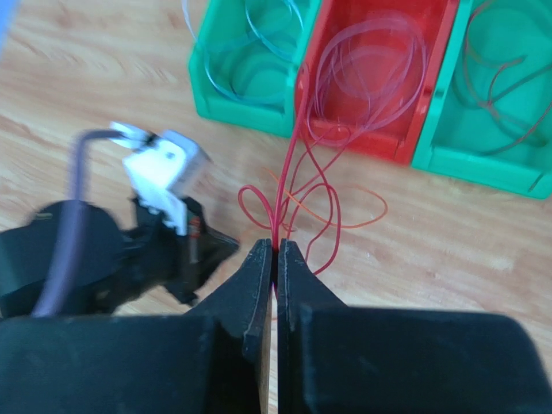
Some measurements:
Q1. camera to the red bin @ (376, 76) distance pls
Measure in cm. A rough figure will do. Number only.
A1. 41

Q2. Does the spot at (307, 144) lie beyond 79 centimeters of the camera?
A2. No.

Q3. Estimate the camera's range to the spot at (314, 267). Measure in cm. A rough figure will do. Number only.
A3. 41

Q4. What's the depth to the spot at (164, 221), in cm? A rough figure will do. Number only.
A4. 31

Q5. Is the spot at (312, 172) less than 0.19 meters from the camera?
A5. No.

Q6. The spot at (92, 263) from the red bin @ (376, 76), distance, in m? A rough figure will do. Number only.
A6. 0.34

